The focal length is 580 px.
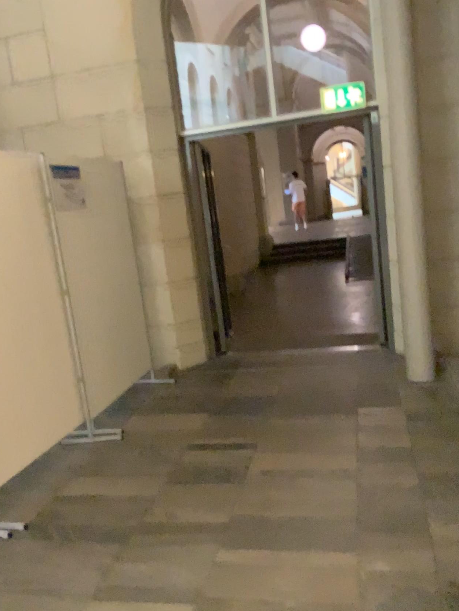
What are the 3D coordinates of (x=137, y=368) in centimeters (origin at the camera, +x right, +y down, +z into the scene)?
(-78, 54, 489)

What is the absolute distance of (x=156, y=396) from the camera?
183 inches

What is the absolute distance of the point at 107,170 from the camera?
4.59 metres

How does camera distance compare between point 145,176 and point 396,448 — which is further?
point 145,176

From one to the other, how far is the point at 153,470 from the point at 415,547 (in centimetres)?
156

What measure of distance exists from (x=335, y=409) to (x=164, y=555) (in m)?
1.82

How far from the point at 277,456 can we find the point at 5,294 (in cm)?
182

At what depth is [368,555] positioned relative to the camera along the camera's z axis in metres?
2.37

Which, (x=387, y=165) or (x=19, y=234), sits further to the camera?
(x=387, y=165)

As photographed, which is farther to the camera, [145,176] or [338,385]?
[145,176]

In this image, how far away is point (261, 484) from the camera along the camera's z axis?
3.07 meters

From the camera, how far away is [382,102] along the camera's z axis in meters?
4.12

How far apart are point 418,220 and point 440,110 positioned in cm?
100

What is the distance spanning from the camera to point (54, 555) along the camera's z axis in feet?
8.58

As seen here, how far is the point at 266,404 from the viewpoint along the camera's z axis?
4.24 meters

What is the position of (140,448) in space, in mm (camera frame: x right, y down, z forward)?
(-574, 921, 3712)

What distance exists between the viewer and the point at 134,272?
4951 mm

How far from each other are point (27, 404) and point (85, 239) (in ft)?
4.23

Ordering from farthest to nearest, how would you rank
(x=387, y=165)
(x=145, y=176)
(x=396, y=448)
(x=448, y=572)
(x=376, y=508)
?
(x=145, y=176), (x=387, y=165), (x=396, y=448), (x=376, y=508), (x=448, y=572)

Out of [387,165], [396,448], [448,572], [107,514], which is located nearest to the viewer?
[448,572]

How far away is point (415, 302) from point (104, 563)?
9.62ft

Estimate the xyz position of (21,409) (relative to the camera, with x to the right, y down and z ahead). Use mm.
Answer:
(-1197, 603, 3323)

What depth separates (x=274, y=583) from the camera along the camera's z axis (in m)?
2.27
